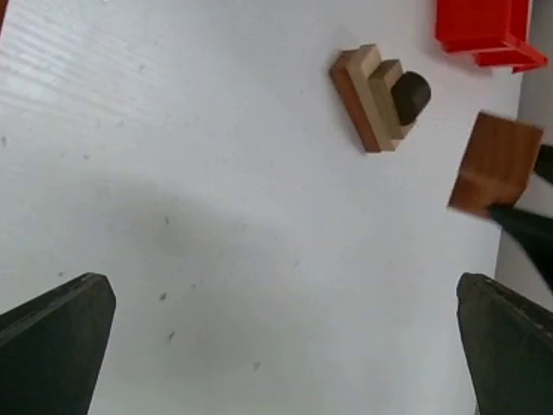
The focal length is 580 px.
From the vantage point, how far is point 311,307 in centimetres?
47.2

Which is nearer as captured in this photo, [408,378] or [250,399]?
[250,399]

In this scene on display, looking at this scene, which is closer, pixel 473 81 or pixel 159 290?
pixel 159 290

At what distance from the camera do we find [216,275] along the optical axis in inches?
15.36

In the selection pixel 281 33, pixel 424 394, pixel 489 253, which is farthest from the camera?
pixel 489 253

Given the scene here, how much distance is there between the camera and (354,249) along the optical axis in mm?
514

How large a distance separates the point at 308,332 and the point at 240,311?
0.09 meters

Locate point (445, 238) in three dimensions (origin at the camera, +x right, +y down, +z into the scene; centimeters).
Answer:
(19.4, 3.6, 65.7)

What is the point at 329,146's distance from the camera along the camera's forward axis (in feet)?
1.55

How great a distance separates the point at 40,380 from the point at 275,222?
0.32m

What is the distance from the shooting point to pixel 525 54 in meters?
0.60

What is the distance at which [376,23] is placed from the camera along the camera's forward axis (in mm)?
511

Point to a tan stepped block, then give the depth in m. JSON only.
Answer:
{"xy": [367, 101], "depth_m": 0.470}

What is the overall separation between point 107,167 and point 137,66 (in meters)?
0.06

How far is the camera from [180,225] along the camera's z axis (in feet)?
1.19

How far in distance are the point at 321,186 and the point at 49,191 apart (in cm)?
22.8

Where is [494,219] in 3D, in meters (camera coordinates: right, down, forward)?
(0.102, 0.006, 0.266)

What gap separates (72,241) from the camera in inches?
12.18
